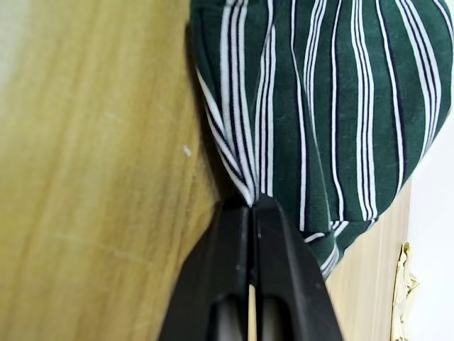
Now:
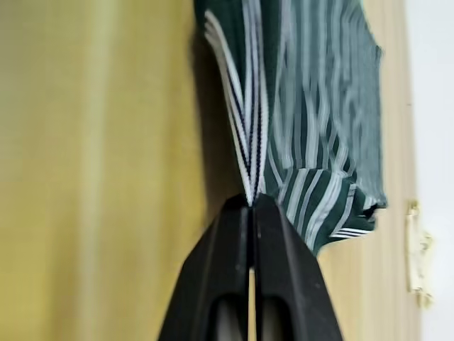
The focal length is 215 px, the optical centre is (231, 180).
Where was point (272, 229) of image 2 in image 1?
on the gripper
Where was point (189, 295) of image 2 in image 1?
on the gripper
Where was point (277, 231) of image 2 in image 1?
on the gripper
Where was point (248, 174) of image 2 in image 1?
moved
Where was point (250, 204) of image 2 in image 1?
on the gripper
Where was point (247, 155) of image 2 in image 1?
moved
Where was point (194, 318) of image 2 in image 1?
on the gripper
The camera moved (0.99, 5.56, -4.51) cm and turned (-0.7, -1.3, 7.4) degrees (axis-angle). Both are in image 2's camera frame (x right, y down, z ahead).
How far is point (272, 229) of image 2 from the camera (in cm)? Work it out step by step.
In image 1: it moves with the camera, so can't triangulate
Depth ~ 6.7 cm
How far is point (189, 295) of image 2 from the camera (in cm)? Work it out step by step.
In image 1: it moves with the camera, so can't triangulate
Depth ~ 5.7 cm
